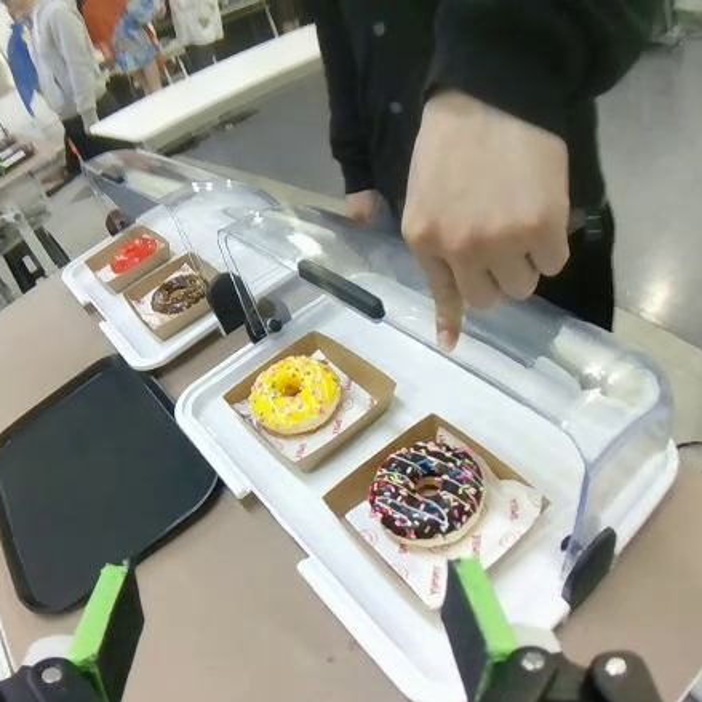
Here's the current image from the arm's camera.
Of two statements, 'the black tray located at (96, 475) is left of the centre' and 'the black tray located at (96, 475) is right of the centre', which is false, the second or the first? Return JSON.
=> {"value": "the second"}
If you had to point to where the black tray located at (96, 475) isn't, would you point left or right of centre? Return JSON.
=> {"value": "right"}
